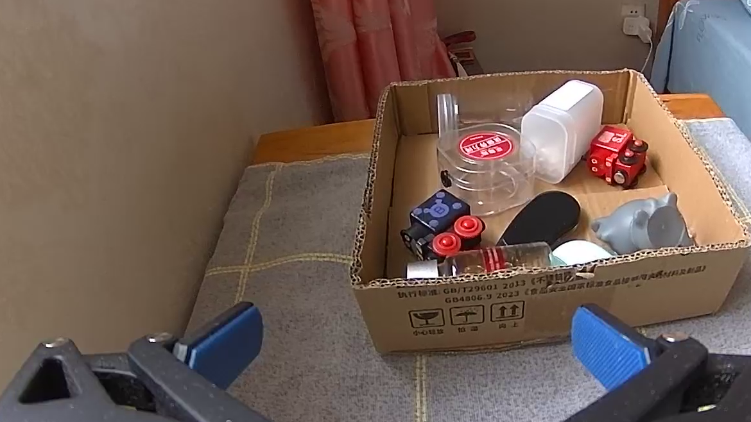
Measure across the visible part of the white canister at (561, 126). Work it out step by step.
Physical size ≈ 5.7 cm
Edge pixels: (535, 104), (587, 148)
Size in the image = sqrt((587 - 535)^2 + (148 - 104)^2) = 68 px
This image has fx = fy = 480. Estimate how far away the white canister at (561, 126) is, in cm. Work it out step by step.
Depth = focal length * physical size / size in the image = 480 * 5.7 / 68 = 40.2 cm
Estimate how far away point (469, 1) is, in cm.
135.7
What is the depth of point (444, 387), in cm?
28.8
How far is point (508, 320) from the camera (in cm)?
28.1
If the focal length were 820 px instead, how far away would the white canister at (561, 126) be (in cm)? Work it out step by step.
Depth = focal length * physical size / size in the image = 820 * 5.7 / 68 = 68.7 cm
